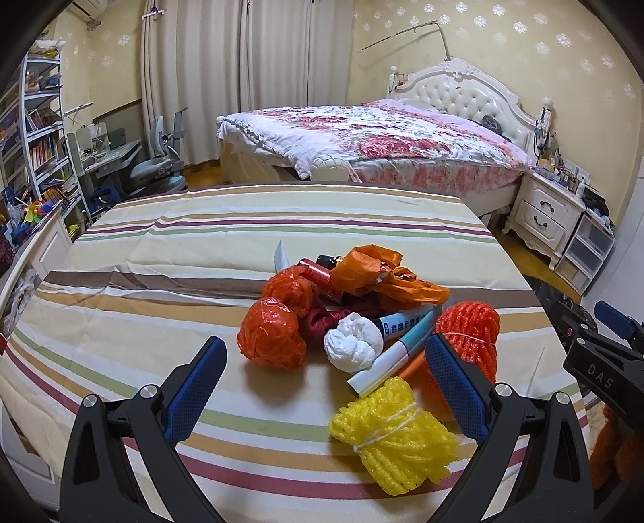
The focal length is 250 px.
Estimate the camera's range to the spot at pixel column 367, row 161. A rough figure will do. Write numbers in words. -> Twenty-five inches
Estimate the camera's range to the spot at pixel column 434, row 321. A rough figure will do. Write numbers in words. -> Seven inches
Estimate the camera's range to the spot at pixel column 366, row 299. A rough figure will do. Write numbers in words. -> Eight inches
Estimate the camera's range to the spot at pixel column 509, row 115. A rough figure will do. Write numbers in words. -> Fifty-three inches
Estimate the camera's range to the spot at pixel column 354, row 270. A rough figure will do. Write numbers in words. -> Seven inches
